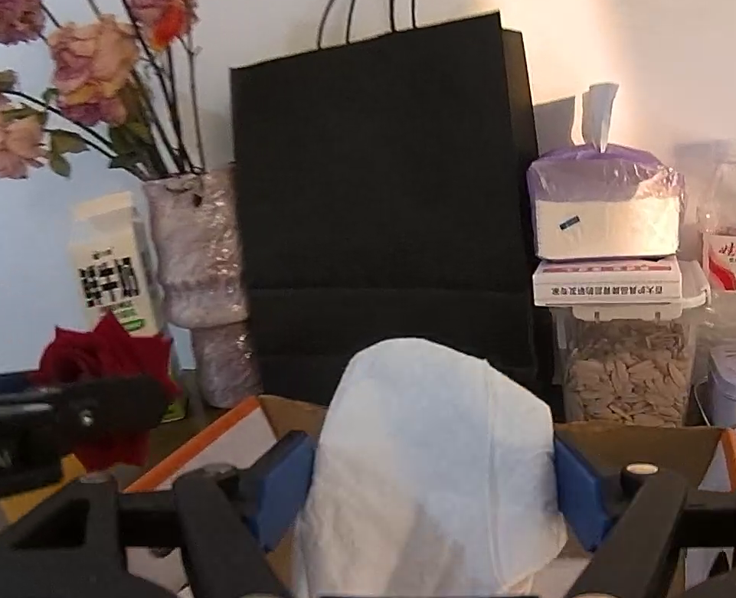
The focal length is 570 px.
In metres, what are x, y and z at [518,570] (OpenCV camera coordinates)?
(0.031, 0.059, 0.110)

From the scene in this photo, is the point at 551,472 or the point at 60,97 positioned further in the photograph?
the point at 60,97

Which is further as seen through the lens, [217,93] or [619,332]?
[217,93]

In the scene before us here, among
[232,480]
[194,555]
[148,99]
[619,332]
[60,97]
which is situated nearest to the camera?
[194,555]

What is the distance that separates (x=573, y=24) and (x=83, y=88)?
421 millimetres

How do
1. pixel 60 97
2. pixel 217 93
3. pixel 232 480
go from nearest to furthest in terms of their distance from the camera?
1. pixel 232 480
2. pixel 60 97
3. pixel 217 93

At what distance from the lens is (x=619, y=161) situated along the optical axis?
1.092ft

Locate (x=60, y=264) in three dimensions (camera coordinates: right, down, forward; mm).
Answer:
(-494, -56, 816)

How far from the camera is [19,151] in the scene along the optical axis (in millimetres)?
461

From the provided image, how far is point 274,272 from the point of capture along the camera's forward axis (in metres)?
0.502

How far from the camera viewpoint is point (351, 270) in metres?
0.467

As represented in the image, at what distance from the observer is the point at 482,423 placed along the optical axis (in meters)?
0.124

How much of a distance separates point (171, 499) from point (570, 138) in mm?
462

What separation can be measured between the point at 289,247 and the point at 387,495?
0.385 meters

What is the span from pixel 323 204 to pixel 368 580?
0.378 metres

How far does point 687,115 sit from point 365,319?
328 millimetres

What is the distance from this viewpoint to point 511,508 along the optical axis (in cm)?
11.5

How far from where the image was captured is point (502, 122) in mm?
369

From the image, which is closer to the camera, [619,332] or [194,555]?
[194,555]

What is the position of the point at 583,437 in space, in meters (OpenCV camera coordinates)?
(0.126, 0.083, 0.314)

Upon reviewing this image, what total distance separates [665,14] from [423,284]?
0.315 m

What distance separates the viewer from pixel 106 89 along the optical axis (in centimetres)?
42.6

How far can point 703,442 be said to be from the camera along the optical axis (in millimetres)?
281
